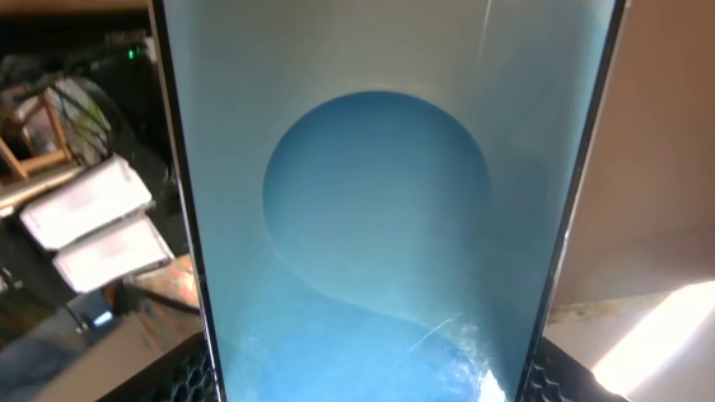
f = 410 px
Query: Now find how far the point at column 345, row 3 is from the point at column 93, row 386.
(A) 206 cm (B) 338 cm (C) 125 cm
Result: (B) 338 cm
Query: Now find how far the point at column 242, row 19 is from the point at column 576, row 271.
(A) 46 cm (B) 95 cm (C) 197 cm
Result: (B) 95 cm
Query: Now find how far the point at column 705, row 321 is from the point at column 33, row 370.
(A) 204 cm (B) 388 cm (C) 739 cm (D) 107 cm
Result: (B) 388 cm
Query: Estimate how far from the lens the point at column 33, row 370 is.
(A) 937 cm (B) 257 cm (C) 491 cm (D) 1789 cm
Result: (B) 257 cm
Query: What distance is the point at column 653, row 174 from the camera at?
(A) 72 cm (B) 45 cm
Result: (A) 72 cm
